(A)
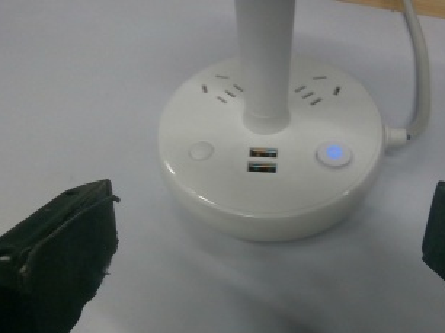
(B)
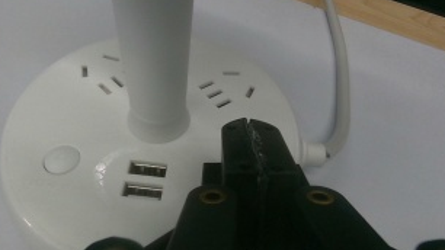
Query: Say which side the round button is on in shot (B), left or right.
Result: Left.
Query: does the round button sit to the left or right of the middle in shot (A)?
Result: Right.
